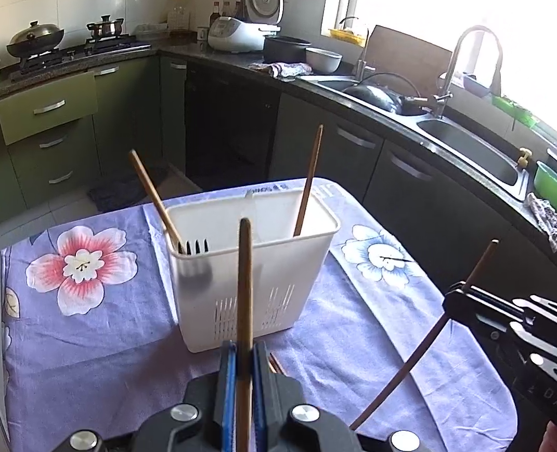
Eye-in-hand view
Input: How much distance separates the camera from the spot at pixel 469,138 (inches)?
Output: around 38.7 inches
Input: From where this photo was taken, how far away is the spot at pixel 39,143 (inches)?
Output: around 47.2 inches
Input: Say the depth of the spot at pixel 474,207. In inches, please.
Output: around 26.8 inches
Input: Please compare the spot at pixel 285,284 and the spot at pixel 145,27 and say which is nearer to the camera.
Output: the spot at pixel 285,284
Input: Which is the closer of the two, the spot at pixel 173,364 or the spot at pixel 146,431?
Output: the spot at pixel 146,431
